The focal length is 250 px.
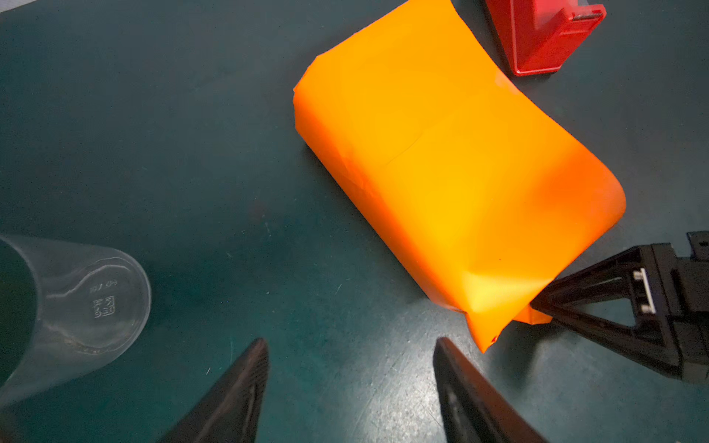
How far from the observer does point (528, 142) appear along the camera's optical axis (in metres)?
0.166

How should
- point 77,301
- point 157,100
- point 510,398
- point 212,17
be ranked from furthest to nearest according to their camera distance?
point 212,17, point 157,100, point 510,398, point 77,301

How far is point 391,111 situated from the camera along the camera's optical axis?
0.160 m

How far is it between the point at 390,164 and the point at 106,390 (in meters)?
0.249

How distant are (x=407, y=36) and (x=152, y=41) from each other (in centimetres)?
24.8

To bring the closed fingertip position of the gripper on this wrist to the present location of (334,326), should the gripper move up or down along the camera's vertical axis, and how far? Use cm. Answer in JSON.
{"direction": "down", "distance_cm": 3.5}

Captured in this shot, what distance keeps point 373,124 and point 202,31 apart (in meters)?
0.224

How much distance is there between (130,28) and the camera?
0.796 feet

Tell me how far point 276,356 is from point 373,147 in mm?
166

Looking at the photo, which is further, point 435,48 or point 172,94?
point 172,94

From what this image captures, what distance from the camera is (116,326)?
0.183 meters

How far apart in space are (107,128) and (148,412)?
8.66 inches

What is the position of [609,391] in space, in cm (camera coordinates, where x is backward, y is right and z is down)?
(-21.6, 22.6, 14.4)

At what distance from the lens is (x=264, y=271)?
0.208 m

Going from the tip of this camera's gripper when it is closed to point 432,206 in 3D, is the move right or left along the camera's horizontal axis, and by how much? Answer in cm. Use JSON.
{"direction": "right", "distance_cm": 4.9}

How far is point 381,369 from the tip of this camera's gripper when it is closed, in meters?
0.128

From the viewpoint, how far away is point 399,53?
169mm

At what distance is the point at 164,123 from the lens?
0.226 meters

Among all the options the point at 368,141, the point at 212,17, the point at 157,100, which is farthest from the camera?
the point at 212,17

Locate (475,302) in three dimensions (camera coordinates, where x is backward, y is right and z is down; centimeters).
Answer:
(-14.3, 7.1, 4.7)

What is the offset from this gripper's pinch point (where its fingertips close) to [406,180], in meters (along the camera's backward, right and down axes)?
(-0.057, 0.033, -0.071)

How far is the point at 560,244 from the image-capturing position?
0.491 ft

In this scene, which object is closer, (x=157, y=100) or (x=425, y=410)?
(x=425, y=410)

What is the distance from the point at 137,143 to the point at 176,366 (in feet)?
0.588

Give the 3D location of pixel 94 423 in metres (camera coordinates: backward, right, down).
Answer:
(-0.172, -0.179, 0.135)

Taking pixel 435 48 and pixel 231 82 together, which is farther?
pixel 231 82

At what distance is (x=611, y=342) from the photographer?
6.52 inches
